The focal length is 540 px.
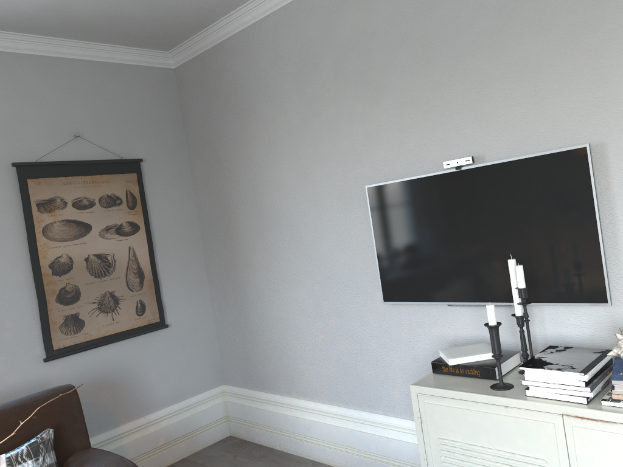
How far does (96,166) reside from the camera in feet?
11.0

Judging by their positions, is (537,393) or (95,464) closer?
(537,393)

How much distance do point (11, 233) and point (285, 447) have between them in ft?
6.82

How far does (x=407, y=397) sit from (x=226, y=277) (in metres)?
1.55

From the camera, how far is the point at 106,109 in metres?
3.47

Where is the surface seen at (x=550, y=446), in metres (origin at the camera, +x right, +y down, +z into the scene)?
(0.77, 0.69, 1.73)

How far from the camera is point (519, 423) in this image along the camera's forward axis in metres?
1.79

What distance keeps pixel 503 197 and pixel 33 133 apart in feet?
8.57

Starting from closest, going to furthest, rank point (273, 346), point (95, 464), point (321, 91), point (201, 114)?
point (95, 464), point (321, 91), point (273, 346), point (201, 114)

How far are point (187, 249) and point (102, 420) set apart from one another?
3.99 ft

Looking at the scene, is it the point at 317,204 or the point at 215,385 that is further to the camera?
the point at 215,385

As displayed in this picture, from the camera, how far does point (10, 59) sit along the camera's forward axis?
10.1 feet

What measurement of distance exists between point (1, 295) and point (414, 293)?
7.28 feet

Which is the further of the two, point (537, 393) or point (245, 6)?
point (245, 6)

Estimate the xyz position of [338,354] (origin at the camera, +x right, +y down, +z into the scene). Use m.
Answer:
(0.15, 0.71, 3.07)

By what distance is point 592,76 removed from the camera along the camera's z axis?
1985mm

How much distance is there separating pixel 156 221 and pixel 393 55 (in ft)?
6.42

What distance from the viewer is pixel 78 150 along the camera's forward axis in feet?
10.9

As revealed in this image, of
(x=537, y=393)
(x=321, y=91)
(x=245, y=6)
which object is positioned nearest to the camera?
(x=537, y=393)

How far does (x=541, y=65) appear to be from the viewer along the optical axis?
210 centimetres

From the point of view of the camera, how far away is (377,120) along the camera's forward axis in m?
2.68

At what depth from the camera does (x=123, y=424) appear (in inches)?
132

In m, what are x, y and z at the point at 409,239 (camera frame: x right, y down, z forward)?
(0.47, 0.04, 2.59)
